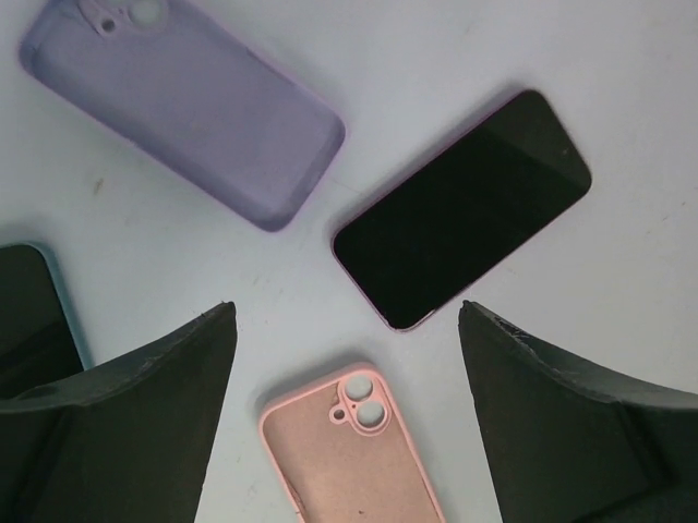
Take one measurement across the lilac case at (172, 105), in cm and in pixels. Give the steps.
Actual size ≈ 7.2 cm
Endpoints: (144, 149), (223, 30)
Size in pixels = √((223 − 144)² + (149 − 30)²) = 143 px
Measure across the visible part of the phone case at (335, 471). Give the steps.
Actual size ≈ 7.7 cm
Endpoints: (288, 492), (410, 438)
Size in pixels = √((410 − 288)² + (492 − 438)²) = 133 px
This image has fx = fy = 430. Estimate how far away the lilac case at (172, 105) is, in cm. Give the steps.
Depth = focal length × actual size / size in pixels = 430 × 7.2 / 143 = 21.7 cm
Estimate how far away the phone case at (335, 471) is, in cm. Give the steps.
Depth = focal length × actual size / size in pixels = 430 × 7.7 / 133 = 24.9 cm
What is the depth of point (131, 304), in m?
0.220
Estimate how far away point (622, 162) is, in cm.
25.4
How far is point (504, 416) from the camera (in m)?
0.109
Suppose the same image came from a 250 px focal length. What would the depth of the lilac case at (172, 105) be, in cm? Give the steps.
Depth = focal length × actual size / size in pixels = 250 × 7.2 / 143 = 12.6 cm
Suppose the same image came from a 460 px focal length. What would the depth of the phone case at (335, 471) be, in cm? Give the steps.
Depth = focal length × actual size / size in pixels = 460 × 7.7 / 133 = 26.6 cm
